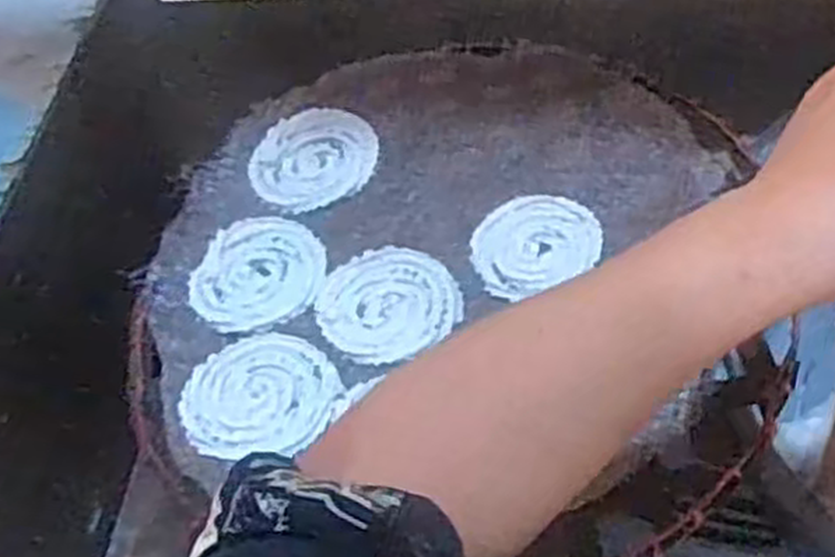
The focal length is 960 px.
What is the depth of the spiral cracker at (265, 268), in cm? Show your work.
Endpoints: (188, 278), (327, 277)
True span ≈ 8.4 cm
Apparent span = sqrt((327 - 188)^2 + (278 - 277)^2) = 139 px
Distance from the camera = focal length * true span / apparent span = 960 * 8.4 / 139 = 58.0 cm
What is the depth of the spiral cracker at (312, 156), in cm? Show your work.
Endpoints: (246, 164), (378, 163)
True span ≈ 8.7 cm
Apparent span = sqrt((378 - 246)^2 + (164 - 163)^2) = 132 px
Distance from the camera = focal length * true span / apparent span = 960 * 8.7 / 132 = 63.3 cm
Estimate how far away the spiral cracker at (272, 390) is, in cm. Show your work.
Endpoints: (177, 401), (347, 401)
True span ≈ 9.4 cm
Apparent span = 347 - 177 = 170 px
Distance from the camera = focal length * true span / apparent span = 960 * 9.4 / 170 = 53.1 cm
